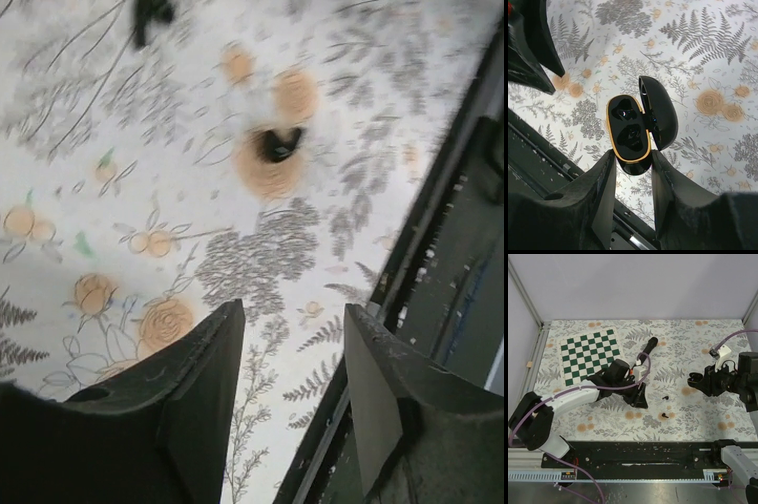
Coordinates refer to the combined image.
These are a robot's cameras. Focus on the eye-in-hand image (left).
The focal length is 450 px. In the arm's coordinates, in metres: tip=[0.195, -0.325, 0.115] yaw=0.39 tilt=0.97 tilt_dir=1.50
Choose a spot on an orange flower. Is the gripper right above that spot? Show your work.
Orange flower: pixel (268, 180)
Spot straight below the gripper: (187, 285)
Offset right in the image ≈ 0.047 m
Offset up in the image ≈ 0.056 m
Image right, in the arm's axes = (cos(yaw), sin(yaw)) = (cos(0.39), sin(0.39)) = (0.925, 0.380)
Image up, in the arm's axes = (-sin(yaw), cos(yaw)) = (-0.380, 0.925)
Move = offset right × image right + offset up × image up = 0.047 × (0.925, 0.380) + 0.056 × (-0.380, 0.925) = (0.022, 0.070) m
New position = tip + move = (0.195, -0.325) + (0.022, 0.070) = (0.217, -0.255) m
Distance to move = √(0.022² + 0.070²) = 0.073 m
Lined up (within 0.02 m)? 0.073 ≥ 0.02, so no
